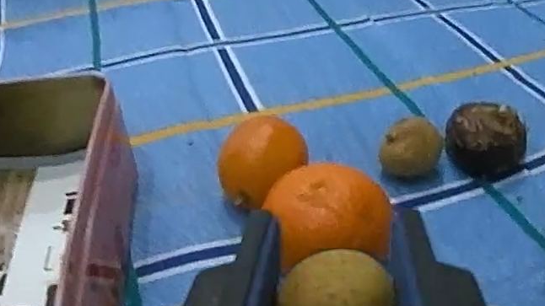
Operator: The dark brown fruit at column 487, row 133 stays where it is. Does the blue cloth at column 328, row 12 need to be moved left or right to reach it?
Robot: right
Operator: Is a gripper opening of 0.021 m too small to fit around the dark brown fruit at column 487, row 133? Answer yes or no.
Robot: Yes
Operator: In the camera view, which way is the dark brown fruit at column 487, row 133 from the yellow-green fruit at column 337, row 301: left or right?
Robot: right
Operator: The dark brown fruit at column 487, row 133 stays put; if you carried the orange at column 262, row 149 there, would you move it right or left across the image?
Robot: right
Operator: Considering only the image's vertical axis, to reach the dark brown fruit at column 487, row 133, which way does the blue cloth at column 328, row 12 need to move?
Robot: down
Operator: The dark brown fruit at column 487, row 133 is where the blue cloth at column 328, row 12 needs to go. Does it have to move closer to the camera or farther from the camera?
Robot: closer
